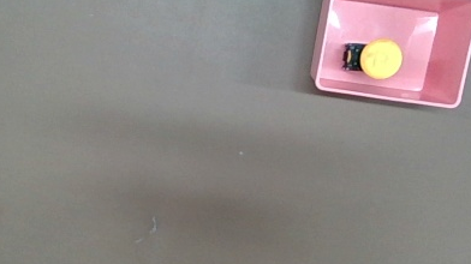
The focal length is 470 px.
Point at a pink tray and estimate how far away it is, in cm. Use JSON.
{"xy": [433, 25], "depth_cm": 51.1}
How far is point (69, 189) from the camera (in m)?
0.57
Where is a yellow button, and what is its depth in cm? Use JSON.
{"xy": [382, 55], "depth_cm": 44.3}
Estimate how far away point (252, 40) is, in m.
0.53
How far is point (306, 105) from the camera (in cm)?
53.6
